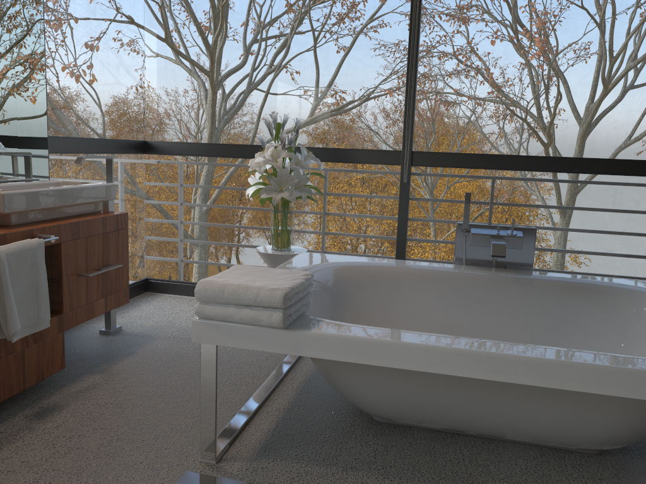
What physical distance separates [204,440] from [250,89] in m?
15.3

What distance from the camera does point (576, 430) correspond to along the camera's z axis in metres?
1.90

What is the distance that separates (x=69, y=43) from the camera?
5.12 metres

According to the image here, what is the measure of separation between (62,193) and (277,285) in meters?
1.28

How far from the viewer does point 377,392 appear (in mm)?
2022

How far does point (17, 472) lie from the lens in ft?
5.91

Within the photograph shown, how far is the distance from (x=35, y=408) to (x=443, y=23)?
4.54 meters

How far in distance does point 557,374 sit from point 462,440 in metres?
0.67

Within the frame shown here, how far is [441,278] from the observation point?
9.06ft

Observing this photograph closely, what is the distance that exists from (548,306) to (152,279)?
8.78ft

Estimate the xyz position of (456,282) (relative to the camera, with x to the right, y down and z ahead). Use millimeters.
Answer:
(654, 227, 2740)

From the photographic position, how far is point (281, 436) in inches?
82.4

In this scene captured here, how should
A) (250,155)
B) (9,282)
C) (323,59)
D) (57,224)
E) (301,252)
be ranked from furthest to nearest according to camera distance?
(323,59) > (250,155) > (301,252) > (57,224) > (9,282)

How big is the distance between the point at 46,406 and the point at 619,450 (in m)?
2.23

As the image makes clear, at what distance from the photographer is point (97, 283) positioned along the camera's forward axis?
2.69 meters

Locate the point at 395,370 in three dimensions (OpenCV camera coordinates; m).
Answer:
(0.25, 0.47, 1.94)

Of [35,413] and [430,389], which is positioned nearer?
[430,389]

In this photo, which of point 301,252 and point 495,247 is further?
point 301,252

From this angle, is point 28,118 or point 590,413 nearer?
point 590,413

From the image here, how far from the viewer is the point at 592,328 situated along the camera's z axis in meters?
2.55

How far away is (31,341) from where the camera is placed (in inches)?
89.9

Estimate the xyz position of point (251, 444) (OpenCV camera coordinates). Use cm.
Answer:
(-26, 75, 203)

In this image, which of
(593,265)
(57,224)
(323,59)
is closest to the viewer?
(57,224)
